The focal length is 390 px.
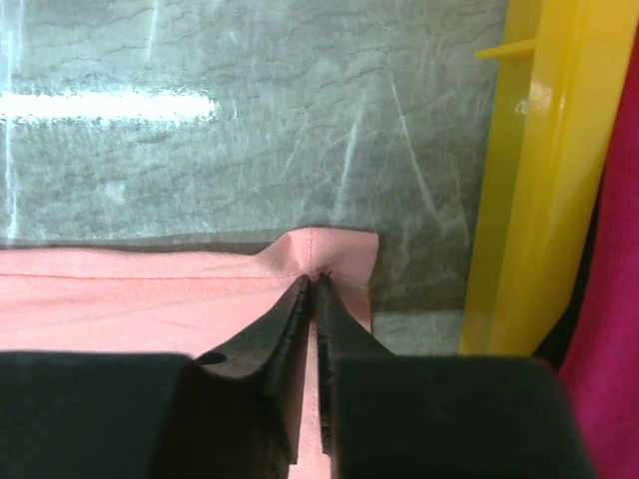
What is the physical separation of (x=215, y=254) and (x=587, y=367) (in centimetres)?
11.7

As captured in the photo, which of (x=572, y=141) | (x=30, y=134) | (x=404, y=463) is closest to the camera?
(x=404, y=463)

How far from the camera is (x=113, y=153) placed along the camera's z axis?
13.2cm

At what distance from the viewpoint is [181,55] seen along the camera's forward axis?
4.79 inches

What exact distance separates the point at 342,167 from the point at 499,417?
112 millimetres

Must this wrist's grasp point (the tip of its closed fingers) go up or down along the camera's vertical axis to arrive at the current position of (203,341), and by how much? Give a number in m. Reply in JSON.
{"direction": "down", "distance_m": 0.024}

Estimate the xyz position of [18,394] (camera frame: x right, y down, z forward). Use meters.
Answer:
(-0.025, 0.013, 0.032)

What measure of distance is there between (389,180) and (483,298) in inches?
2.06

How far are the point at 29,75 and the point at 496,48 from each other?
140 mm

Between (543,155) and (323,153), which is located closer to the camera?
(543,155)

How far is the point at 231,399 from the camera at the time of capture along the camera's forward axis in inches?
1.83

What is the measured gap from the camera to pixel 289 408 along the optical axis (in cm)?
8.3

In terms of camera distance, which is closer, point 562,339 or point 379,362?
point 379,362

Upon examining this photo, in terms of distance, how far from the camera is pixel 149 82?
124mm

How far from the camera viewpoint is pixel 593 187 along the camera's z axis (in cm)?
7.3

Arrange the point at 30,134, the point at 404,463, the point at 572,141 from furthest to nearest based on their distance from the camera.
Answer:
the point at 30,134 > the point at 572,141 > the point at 404,463

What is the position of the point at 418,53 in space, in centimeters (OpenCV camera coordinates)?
(2.9, -5.8, 12.3)

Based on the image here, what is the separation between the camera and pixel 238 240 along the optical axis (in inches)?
5.68

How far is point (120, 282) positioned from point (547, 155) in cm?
14.6

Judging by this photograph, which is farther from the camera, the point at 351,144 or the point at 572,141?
the point at 351,144

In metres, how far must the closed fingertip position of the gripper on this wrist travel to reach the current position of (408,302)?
0.039

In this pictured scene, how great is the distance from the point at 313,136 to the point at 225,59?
3.6 centimetres

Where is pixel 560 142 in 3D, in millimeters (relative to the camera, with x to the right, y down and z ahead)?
(43, -18, 72)

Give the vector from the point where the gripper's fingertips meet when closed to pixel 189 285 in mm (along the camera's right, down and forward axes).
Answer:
(-48, 0, 1)

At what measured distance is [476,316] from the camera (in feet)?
0.464

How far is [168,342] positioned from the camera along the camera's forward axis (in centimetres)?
15.8

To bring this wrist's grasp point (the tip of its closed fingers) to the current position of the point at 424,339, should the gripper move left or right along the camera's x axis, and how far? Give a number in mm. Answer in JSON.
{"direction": "right", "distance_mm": 45}
